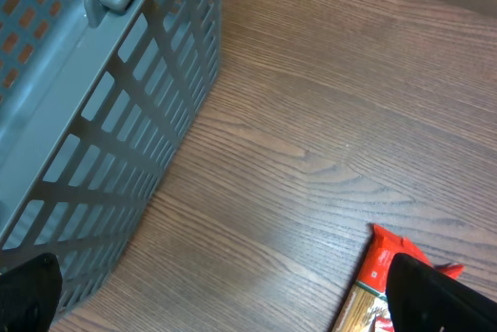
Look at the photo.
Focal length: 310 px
For alignment with the grey basket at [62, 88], the direction of travel is left.
Depth-wise, along the approach, the grey basket lies in front of the fingers by 4.6 cm.
Viewed through the wrist-mounted camera, the grey basket is displaced vertically from the gripper's boresight by 4.6 cm up.
